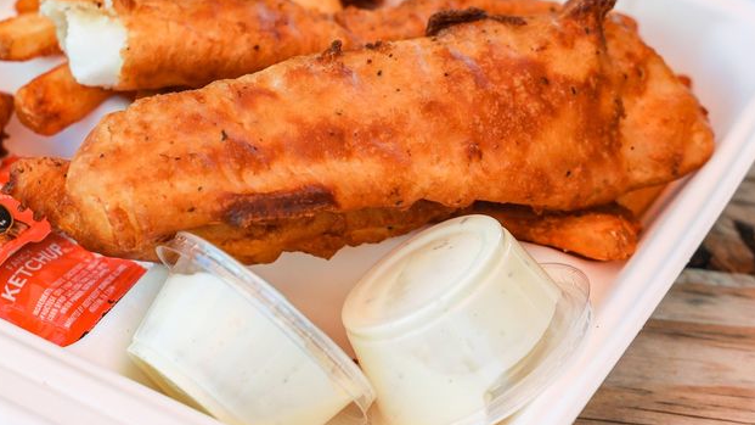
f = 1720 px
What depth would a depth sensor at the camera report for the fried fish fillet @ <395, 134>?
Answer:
~46.3 centimetres
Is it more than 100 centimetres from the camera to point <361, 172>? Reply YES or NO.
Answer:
NO
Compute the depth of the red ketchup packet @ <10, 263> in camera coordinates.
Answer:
~48.2 centimetres
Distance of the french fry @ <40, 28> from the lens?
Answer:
~52.5 centimetres
